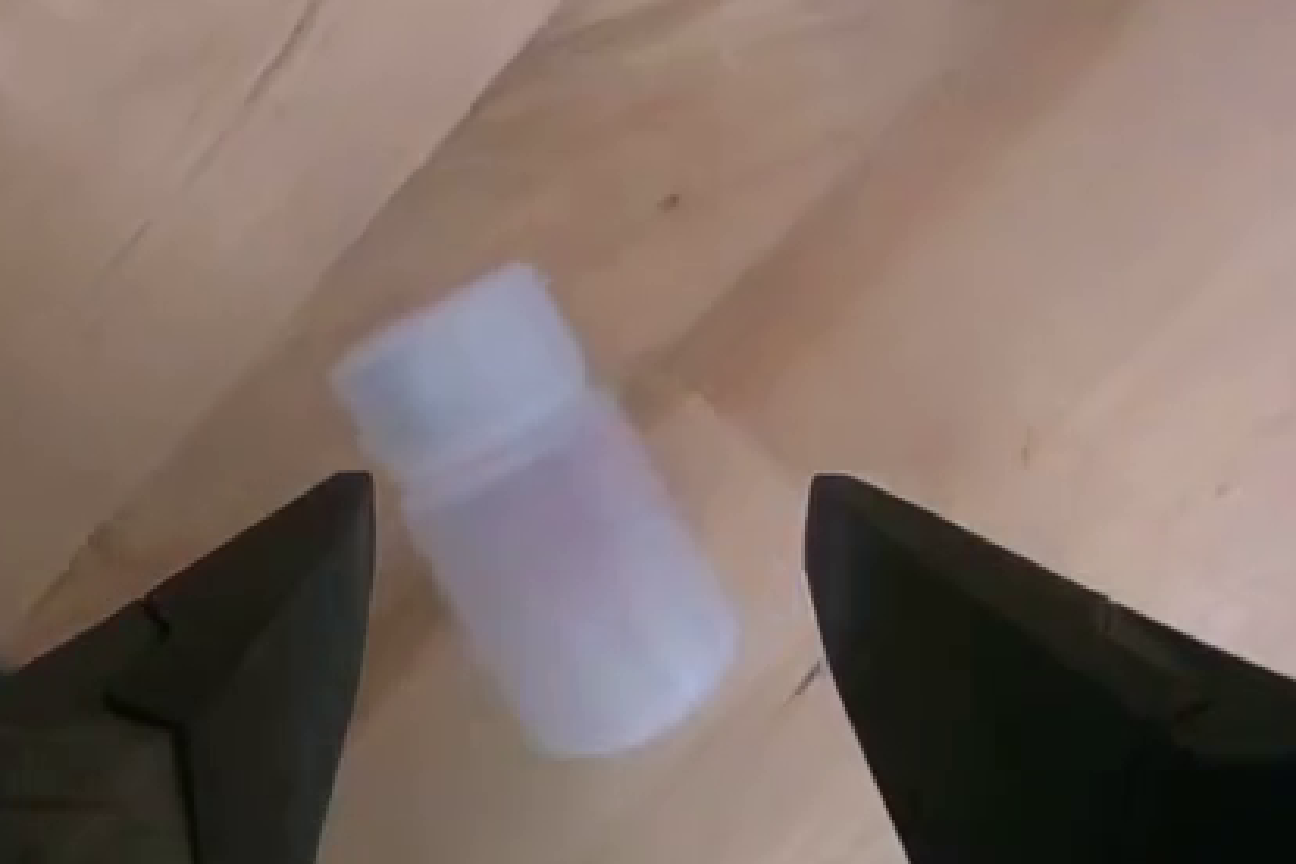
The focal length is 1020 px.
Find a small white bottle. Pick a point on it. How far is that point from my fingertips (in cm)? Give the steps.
Where the fingertips would meet: at (609, 507), depth ≈ 10.9 cm
Small white bottle: at (536, 549), depth ≈ 13.7 cm
Ahead = object depth - fingertip depth = 13.7 - 10.9 = 2.8 cm
Right of the fingertips ≈ -0.7 cm
Down from the fingertips ≈ 1.1 cm
Total distance = sqrt(ahead^2 + right^2 + down^2) = sqrt(2.8^2 + (-0.7)^2 + 1.1^2) = 3.1 cm
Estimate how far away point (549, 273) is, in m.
0.14
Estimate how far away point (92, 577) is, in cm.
14.6
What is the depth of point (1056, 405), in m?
0.14
